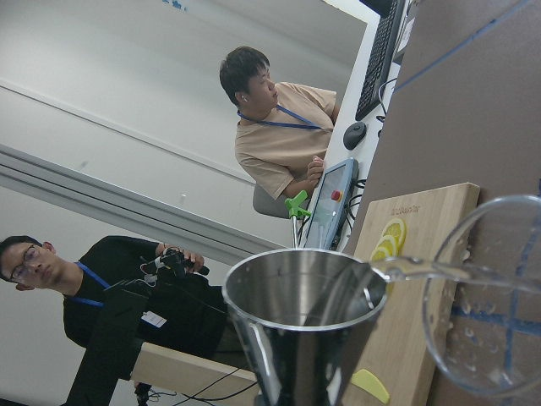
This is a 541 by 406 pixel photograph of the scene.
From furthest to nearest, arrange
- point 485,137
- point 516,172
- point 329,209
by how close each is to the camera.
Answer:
point 329,209, point 485,137, point 516,172

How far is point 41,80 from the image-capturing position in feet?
7.769

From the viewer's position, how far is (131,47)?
8.184 ft

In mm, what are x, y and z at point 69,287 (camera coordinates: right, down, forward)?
(-792, 323, 1547)

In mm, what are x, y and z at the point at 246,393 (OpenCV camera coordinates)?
(-77, 591, 1233)

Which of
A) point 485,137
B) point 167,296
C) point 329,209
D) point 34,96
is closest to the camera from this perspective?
point 485,137

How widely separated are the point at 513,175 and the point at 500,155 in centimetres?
3.8

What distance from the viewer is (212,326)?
1590 mm

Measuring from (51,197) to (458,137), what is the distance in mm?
599

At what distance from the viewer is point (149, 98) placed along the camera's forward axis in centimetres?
250.4

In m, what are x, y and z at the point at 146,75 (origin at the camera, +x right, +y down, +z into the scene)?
(-0.791, -0.826, 2.507)

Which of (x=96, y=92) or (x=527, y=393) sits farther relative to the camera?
(x=96, y=92)

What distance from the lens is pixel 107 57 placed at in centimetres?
245.9

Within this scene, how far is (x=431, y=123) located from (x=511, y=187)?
0.224m

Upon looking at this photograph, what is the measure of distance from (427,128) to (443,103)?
0.135 ft

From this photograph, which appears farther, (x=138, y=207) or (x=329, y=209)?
(x=329, y=209)

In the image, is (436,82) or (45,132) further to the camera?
(45,132)

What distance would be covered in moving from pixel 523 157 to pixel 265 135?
113.6cm

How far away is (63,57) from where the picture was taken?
7.882 ft

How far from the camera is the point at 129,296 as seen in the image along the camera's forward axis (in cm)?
119.3

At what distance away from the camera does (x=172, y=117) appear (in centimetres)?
253.2

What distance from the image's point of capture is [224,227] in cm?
65.6

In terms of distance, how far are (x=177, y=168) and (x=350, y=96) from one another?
140.2 cm
